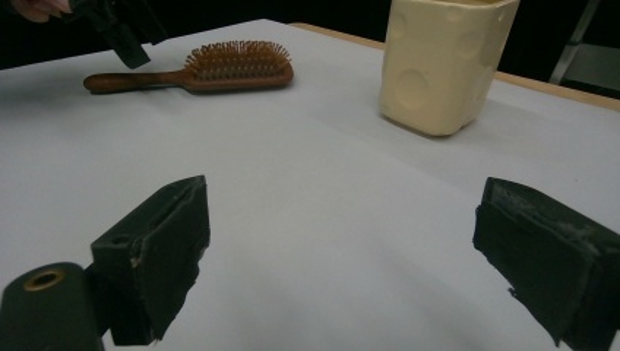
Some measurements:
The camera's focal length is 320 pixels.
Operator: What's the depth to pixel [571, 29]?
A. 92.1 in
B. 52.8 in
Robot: B.
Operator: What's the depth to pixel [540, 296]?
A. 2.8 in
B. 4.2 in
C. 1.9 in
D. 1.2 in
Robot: A.
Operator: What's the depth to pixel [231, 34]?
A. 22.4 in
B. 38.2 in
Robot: A.
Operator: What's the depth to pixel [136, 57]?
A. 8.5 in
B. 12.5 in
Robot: B.
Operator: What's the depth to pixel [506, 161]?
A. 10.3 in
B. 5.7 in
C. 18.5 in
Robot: A.
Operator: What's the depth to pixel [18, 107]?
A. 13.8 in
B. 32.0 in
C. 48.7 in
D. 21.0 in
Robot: A.
